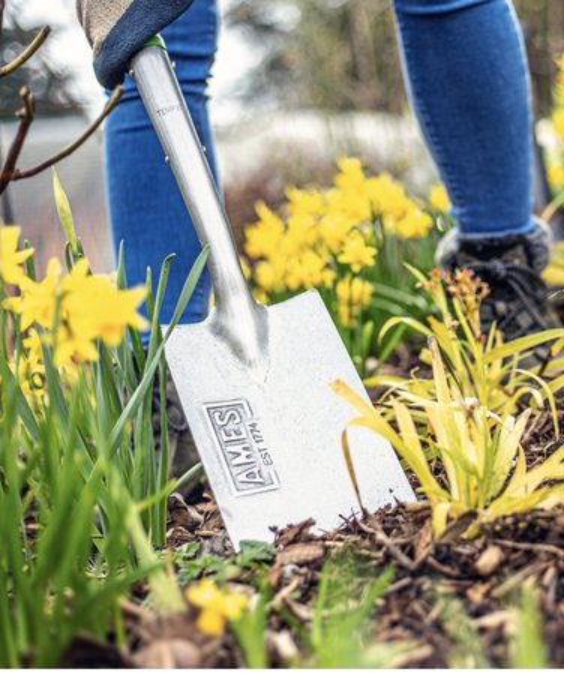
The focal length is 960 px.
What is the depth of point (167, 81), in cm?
103.0
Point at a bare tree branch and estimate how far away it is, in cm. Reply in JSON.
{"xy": [72, 144], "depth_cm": 80.6}
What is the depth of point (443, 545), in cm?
80.6
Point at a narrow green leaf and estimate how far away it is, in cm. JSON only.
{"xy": [65, 212], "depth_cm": 94.7}
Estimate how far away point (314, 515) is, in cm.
90.3
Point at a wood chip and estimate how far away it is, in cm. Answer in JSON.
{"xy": [300, 554], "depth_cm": 83.7}
